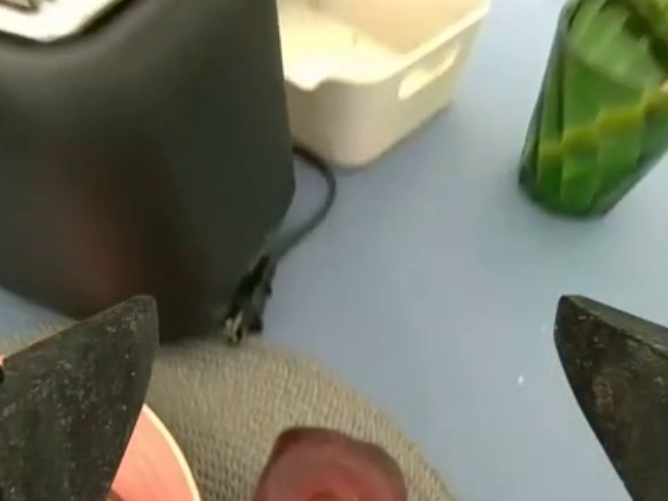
Tell me which way, left or right, the TCP should go for the green cup at pixel (638, 37).
=> The answer is right.
Please state the horizontal and vertical adjustment that aligns the gripper's axis with the pink plate at pixel (155, 488).
=> That's 7.5 centimeters left and 13.5 centimeters down.
What depth does the camera see the green cup at pixel (638, 37) at?
=> Its depth is about 29.6 centimeters.
Report the horizontal and vertical correction that brings the gripper in line with the dark red fruit at pixel (330, 481).
=> Go 0.1 centimeters left and 9.2 centimeters down.
